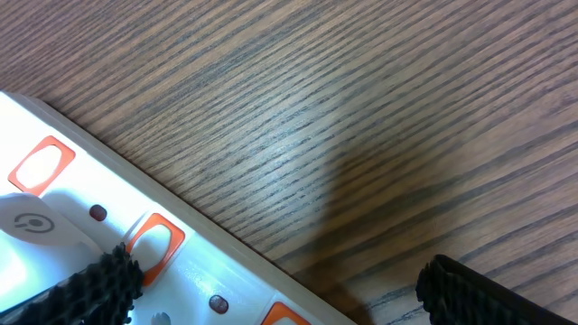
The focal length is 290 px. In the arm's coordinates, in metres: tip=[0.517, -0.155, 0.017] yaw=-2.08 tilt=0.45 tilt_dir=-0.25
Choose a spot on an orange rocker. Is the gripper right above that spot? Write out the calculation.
Orange rocker: pixel (153, 246)
Where the gripper would land: (293, 248)
Gap right in the picture ≈ -0.046 m
Gap up in the picture ≈ 0.005 m
Picture right, in the arm's axes = (cos(yaw), sin(yaw)) = (cos(-2.08), sin(-2.08)) = (-0.487, -0.873)
Picture up, in the arm's axes = (-sin(yaw), cos(yaw)) = (0.873, -0.487)
Move = gap right · picture right + gap up · picture up = -0.046 · (-0.487, -0.873) + 0.005 · (0.873, -0.487) = (0.027, 0.038) m
New position = tip + move = (0.517, -0.155) + (0.027, 0.038) = (0.544, -0.117) m
Distance to move = √(0.027² + 0.038²) = 0.047 m
Lined up (within 0.02 m)? 0.047 ≥ 0.02, so no
